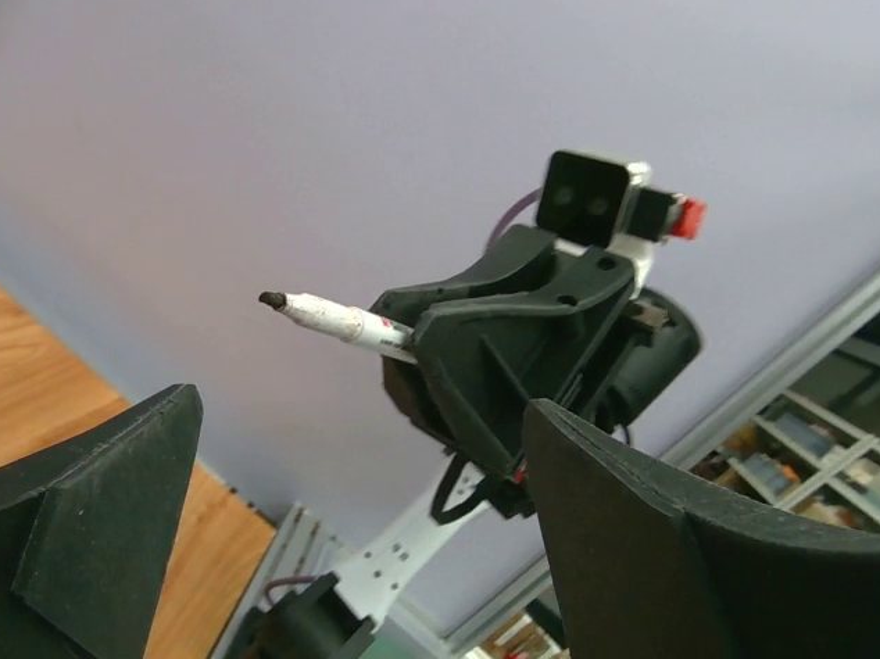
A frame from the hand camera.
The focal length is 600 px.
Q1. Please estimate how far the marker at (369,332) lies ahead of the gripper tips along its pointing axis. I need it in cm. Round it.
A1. 2 centimetres

